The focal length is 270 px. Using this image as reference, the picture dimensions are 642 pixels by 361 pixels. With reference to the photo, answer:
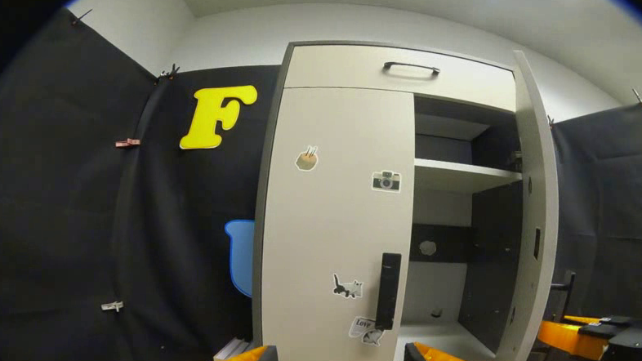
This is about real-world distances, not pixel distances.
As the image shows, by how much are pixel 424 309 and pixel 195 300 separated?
793mm

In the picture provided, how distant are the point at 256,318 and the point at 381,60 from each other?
0.649 m

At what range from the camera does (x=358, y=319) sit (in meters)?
0.395

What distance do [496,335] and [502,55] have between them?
1.723m

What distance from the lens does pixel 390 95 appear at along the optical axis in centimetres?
48.7

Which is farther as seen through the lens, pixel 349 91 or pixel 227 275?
pixel 227 275

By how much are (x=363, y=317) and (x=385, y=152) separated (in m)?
0.338

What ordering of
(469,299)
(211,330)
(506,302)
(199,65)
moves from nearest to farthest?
(506,302) → (469,299) → (211,330) → (199,65)

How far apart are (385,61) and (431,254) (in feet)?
1.924

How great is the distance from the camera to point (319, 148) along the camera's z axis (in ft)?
1.535

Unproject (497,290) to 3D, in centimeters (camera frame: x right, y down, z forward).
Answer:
(39.6, 25.9, 43.5)

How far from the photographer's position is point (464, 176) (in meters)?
0.492

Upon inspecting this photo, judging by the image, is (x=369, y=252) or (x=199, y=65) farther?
(x=199, y=65)

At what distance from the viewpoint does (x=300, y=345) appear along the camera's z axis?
39.1cm

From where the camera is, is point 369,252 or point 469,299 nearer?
point 369,252

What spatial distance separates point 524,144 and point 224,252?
91.7cm

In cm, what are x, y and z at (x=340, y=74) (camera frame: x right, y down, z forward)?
(3.5, -25.5, 50.9)

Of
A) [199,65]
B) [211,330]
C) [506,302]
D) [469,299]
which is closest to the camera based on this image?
[506,302]

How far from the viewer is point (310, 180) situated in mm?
455

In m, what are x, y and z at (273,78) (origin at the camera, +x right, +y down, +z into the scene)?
(-0.192, -0.470, 0.970)

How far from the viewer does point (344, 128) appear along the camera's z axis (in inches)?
18.68

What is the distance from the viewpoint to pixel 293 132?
480mm

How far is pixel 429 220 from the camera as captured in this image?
687mm
